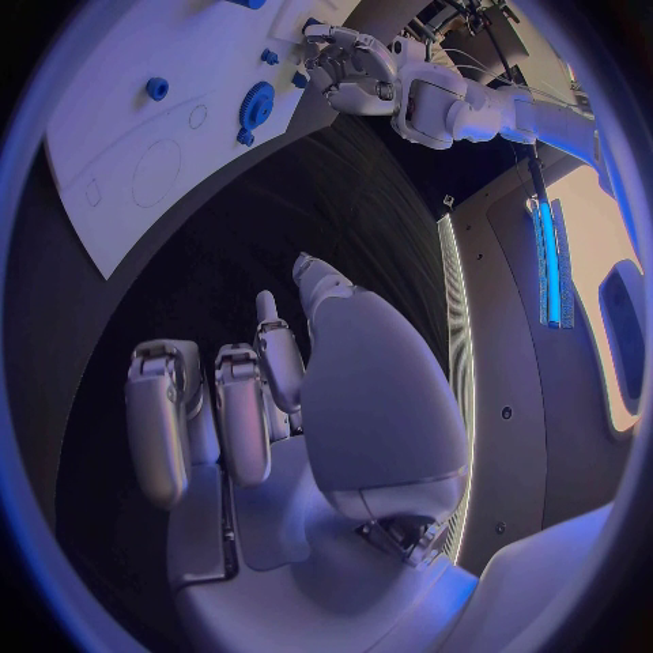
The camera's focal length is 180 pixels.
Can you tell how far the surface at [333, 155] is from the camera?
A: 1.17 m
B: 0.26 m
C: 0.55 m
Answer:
A
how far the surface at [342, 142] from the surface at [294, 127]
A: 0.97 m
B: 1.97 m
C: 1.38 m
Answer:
C
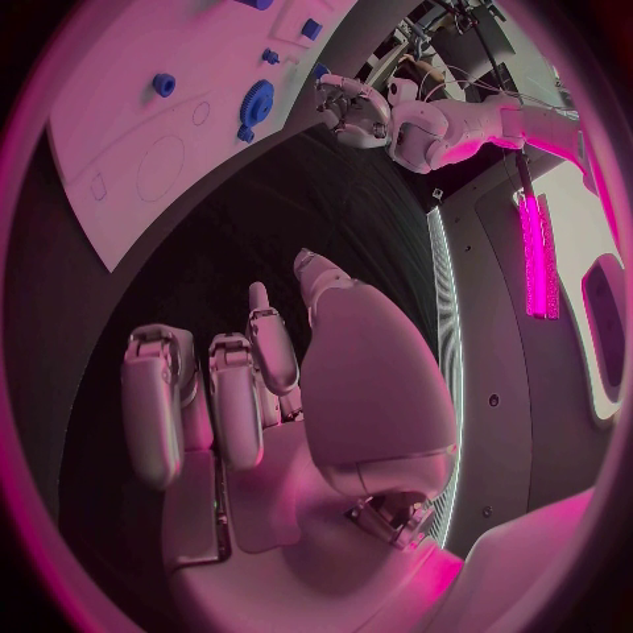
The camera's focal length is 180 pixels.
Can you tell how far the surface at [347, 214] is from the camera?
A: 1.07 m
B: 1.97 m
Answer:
A
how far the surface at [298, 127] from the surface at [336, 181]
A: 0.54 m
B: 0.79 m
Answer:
B
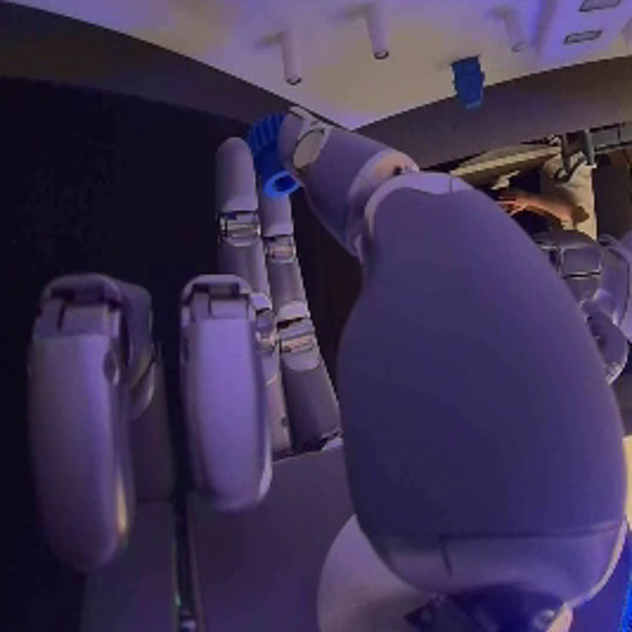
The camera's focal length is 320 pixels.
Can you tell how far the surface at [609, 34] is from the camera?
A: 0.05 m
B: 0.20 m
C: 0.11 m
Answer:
C
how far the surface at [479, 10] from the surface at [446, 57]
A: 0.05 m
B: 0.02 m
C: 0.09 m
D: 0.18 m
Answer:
A
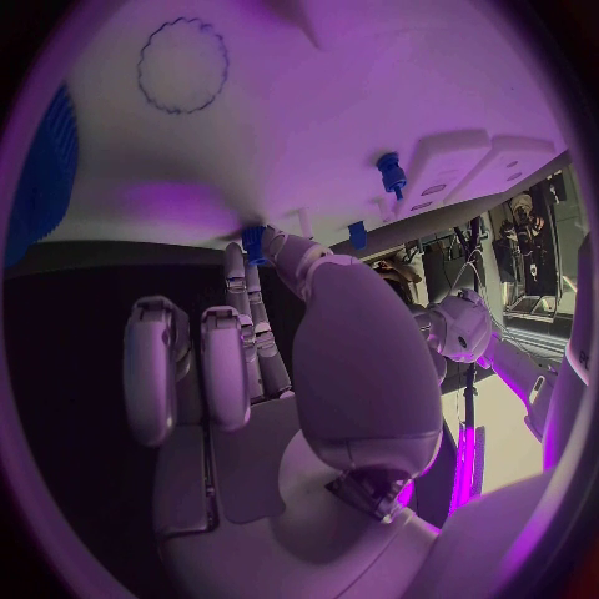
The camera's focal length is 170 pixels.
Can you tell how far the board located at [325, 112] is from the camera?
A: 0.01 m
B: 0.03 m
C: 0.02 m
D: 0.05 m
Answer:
D
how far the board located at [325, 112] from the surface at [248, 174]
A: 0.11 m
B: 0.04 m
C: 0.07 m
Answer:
B
